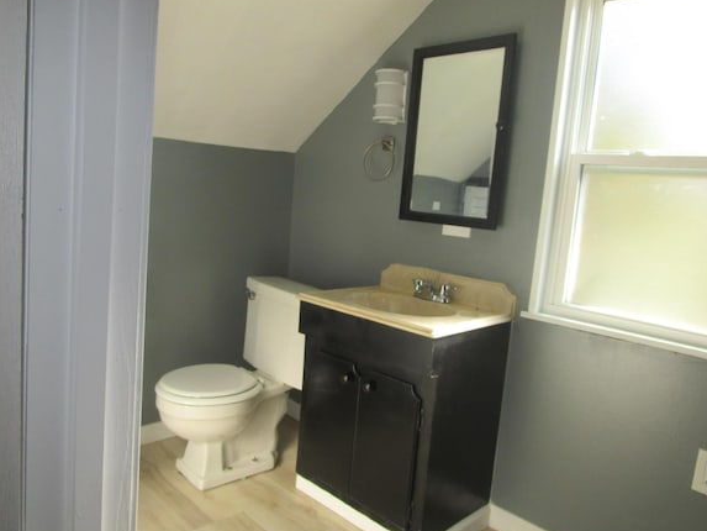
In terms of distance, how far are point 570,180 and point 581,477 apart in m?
1.08

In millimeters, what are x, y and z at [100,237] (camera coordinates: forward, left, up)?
(566, 248, 27)

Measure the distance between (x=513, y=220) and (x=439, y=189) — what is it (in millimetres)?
354

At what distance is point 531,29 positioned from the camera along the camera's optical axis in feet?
7.10

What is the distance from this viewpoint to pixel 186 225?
2799mm

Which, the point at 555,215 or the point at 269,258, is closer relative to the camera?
the point at 555,215

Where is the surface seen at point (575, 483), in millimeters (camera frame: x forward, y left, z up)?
(2125, -815, -799)

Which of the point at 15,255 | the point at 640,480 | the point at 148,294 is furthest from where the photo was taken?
the point at 148,294

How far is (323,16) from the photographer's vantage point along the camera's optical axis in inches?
93.7

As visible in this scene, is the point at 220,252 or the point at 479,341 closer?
the point at 479,341

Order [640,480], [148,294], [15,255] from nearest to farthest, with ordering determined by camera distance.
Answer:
[15,255] → [640,480] → [148,294]

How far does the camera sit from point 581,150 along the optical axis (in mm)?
2114

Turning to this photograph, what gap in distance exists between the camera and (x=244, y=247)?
3.05 metres

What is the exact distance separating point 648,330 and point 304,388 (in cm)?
132

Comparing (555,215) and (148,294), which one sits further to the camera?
(148,294)

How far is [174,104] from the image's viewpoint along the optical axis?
2.52 metres

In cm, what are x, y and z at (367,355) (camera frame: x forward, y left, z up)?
(214, -5, -33)

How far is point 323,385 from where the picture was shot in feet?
7.62

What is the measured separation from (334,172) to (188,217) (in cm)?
76

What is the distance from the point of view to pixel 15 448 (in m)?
0.55

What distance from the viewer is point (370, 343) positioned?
212 cm

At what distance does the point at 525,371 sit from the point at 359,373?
2.10ft

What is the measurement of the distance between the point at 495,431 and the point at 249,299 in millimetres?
1328
